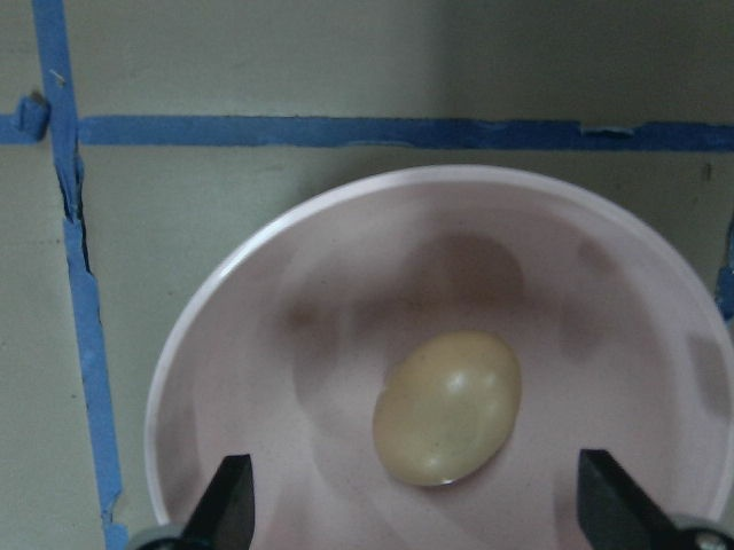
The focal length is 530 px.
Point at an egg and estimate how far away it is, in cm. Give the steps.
Position in the image: (447, 407)
Opposite edges: (446, 334), (446, 482)
Size in the image = 482 - 334 = 148 px
Physical size ≈ 4.8 cm
Distance from the camera = focal length × physical size / size in the image = 530 × 4.8 / 148 = 17.2 cm
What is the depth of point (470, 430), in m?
0.17
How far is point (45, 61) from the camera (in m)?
0.17
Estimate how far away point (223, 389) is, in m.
0.16
